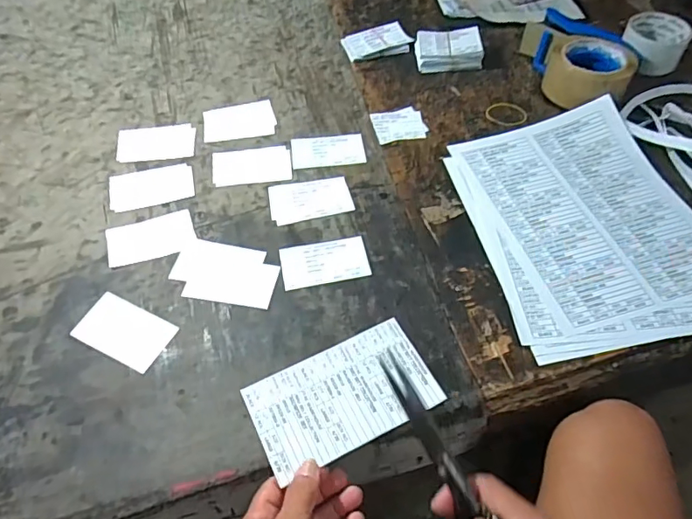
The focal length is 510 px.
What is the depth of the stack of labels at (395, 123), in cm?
66.3
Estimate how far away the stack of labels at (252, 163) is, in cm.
61.6
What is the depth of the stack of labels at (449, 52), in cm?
73.1
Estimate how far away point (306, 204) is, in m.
0.58
